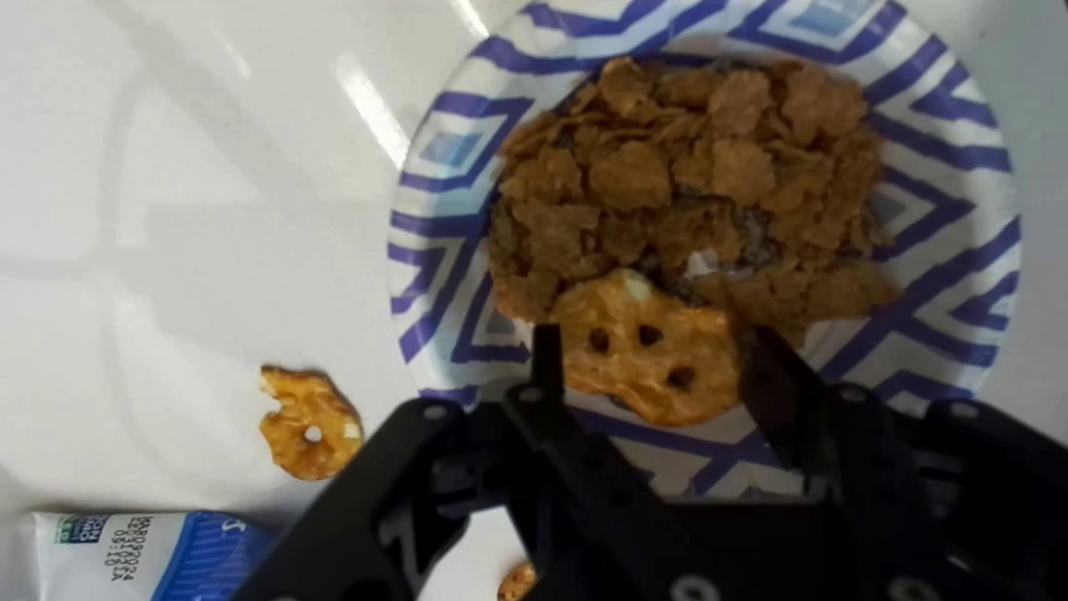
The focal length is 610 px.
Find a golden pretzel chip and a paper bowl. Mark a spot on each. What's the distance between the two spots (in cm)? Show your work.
Golden pretzel chip: at (630, 380), depth: about 16.9 cm
Paper bowl: at (450, 150), depth: about 14.5 cm
Gap across the image: about 7.4 cm
Depth gap = 16.9 - 14.5 = 2.4 cm
Distance = sqrt(gap across the image^2 + depth gap^2) = sqrt(7.4^2 + 2.4^2) = 7.8 cm
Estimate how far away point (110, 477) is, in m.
0.22
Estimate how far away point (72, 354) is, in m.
0.21
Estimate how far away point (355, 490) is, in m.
0.10
